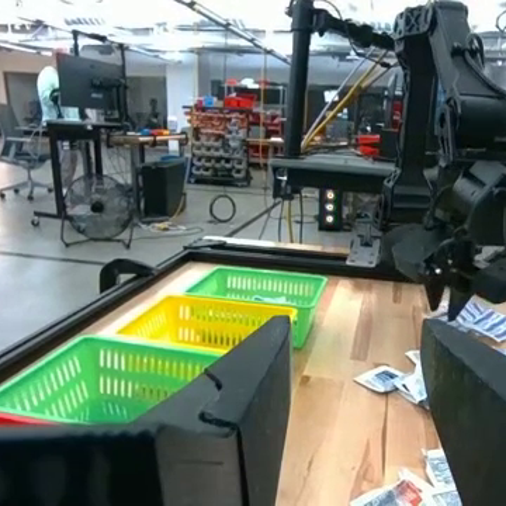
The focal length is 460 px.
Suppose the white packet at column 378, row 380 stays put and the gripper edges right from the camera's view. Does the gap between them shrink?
Yes.
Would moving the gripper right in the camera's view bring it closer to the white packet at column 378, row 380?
Yes.
